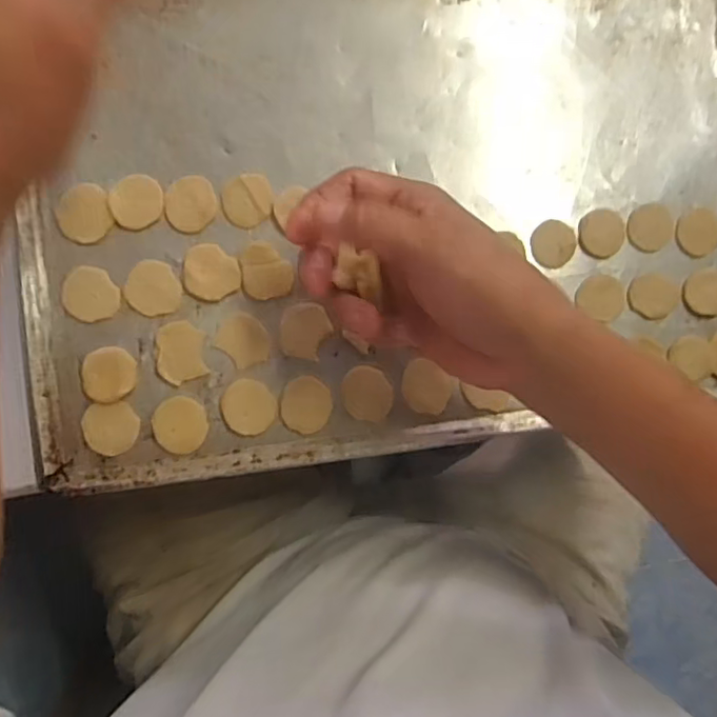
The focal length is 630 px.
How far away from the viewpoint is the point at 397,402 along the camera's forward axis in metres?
0.37

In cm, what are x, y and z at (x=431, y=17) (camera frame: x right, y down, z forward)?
(4.6, -21.0, 38.6)

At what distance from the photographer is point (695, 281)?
39.6cm

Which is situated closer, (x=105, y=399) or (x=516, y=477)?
(x=105, y=399)

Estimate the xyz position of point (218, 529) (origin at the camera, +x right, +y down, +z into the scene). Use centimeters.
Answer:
(-10.8, 13.3, 49.4)

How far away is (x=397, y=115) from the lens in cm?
38.5

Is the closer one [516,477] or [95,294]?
[95,294]

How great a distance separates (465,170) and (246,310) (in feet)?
0.53

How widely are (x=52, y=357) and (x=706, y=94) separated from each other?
0.44 m

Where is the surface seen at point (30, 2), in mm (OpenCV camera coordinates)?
(-108, -118, 217)

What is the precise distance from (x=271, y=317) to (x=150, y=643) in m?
0.28

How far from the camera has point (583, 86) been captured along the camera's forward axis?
398 millimetres

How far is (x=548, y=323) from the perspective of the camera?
273mm

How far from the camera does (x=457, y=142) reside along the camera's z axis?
390mm

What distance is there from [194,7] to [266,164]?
10.0cm

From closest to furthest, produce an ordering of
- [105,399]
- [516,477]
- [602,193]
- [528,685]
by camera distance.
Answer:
1. [528,685]
2. [105,399]
3. [602,193]
4. [516,477]

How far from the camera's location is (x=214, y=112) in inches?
14.90

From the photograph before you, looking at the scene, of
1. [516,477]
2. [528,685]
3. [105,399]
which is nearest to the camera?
[528,685]

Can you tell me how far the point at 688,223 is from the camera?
1.303 ft

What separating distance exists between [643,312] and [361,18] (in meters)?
0.25

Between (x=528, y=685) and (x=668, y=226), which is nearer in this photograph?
(x=528, y=685)

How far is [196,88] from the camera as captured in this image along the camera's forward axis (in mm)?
378

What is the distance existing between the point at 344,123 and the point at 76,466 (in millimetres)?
251
